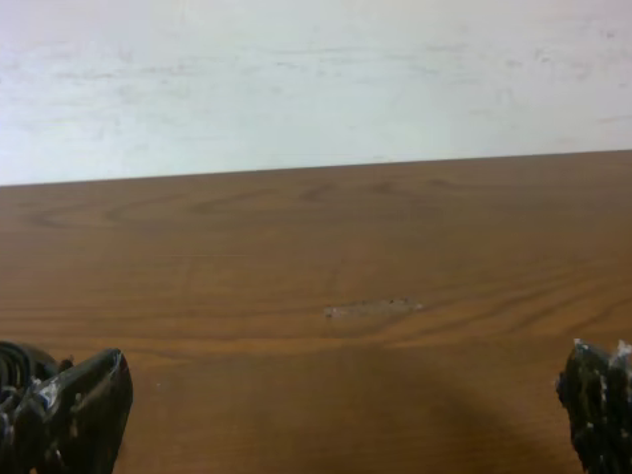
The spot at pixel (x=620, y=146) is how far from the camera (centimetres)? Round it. The depth is 61cm.
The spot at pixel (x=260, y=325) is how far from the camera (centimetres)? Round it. The depth is 35cm.
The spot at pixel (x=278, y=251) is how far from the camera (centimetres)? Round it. The depth is 44cm.
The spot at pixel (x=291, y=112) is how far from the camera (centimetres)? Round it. The depth is 57cm.
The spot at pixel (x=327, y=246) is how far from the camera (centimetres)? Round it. The depth is 44cm.
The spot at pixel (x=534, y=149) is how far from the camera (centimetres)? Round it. The depth is 61cm.
